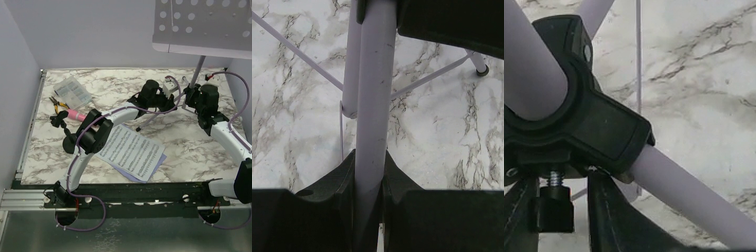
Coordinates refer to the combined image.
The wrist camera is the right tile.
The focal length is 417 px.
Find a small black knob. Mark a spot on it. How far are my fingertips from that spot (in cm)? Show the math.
Where the fingertips would meet: at (567, 182), depth ≈ 14.9 cm
Small black knob: at (555, 211), depth ≈ 13.2 cm
Ahead = object depth − fingertip depth = 13.2 − 14.9 = -1.7 cm
Right of the fingertips ≈ -0.3 cm
Down from the fingertips ≈ 0.7 cm
Total distance = √(ahead² + right² + down²) = √((-1.7)² + (-0.3)² + 0.7²) = 1.9 cm
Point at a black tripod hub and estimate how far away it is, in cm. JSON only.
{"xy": [559, 120], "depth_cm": 11.7}
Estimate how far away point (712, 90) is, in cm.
34.0
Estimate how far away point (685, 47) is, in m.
0.358
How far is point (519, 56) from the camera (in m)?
0.097
